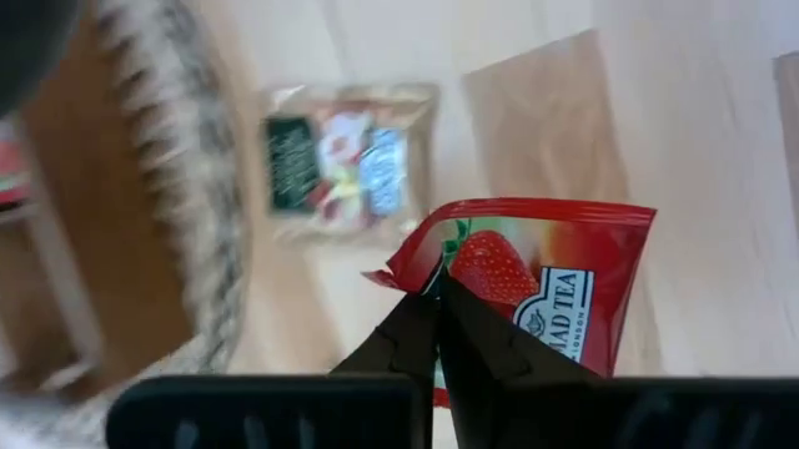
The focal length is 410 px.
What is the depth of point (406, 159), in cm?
15.4
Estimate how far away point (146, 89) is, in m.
0.188
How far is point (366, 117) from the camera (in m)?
0.157
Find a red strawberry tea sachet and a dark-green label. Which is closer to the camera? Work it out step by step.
Red strawberry tea sachet: at (542, 255), depth ≈ 9.9 cm
Dark-green label: at (290, 145), depth ≈ 17.2 cm
Comparison: 9.9 < 17.2
Closer: red strawberry tea sachet
